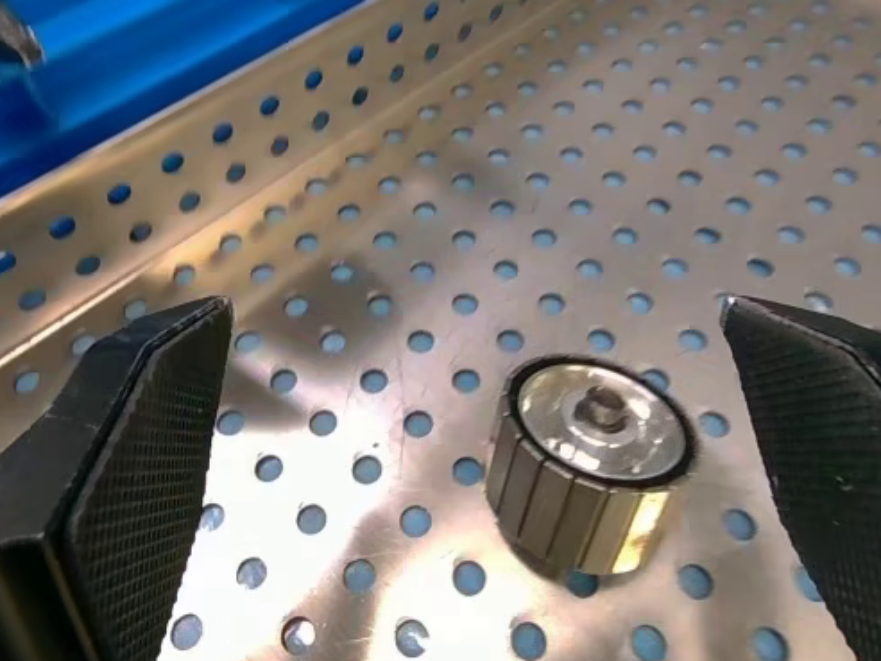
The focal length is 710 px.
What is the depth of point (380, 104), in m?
0.221
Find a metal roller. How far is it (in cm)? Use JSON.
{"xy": [591, 459], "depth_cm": 12.1}
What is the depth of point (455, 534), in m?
0.144
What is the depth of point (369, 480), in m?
0.152
